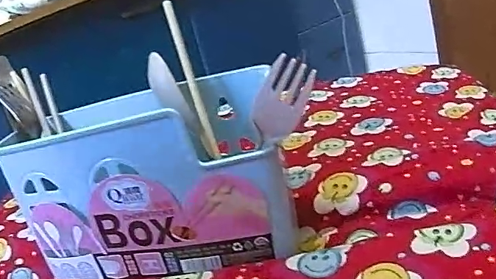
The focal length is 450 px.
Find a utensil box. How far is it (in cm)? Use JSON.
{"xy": [121, 196], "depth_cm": 27.1}
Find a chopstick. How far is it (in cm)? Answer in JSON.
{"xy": [207, 126], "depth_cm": 27.8}
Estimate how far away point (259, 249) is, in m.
0.281
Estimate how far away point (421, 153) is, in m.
0.319
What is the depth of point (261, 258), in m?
0.283
